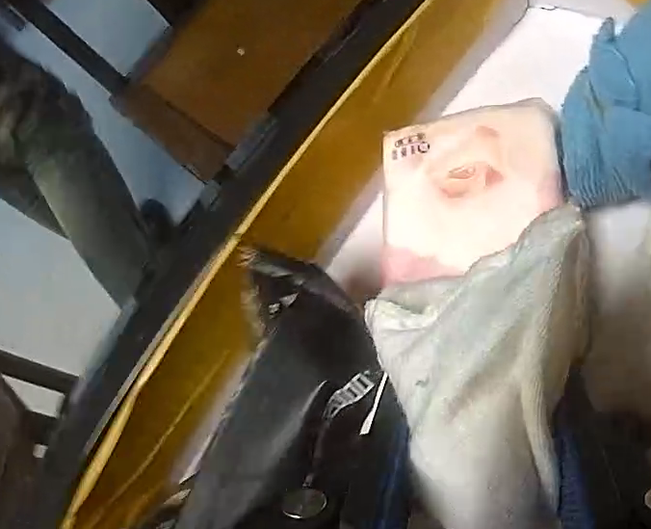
<question>Need to know how much deeper the spot at (497, 245) is than the spot at (523, 281). (Unit: cm) Leave out the unit.</question>
<answer>3.8</answer>
<question>How distant is the spot at (302, 281) from the spot at (523, 281), in cm? Leave out the unit.</question>
<answer>6.7</answer>
<question>Let me check the distance from the spot at (469, 461) to the spot at (497, 245). (Unit: cm) Leave out the unit.</question>
<answer>6.5</answer>
<question>Which is at less depth: the spot at (469, 461) or the spot at (302, 281)?</question>
<answer>spot at (469, 461)</answer>
<question>How big is the depth gap between the spot at (109, 3) and the spot at (234, 262), in cm? Leave out the unit.</question>
<answer>206.9</answer>
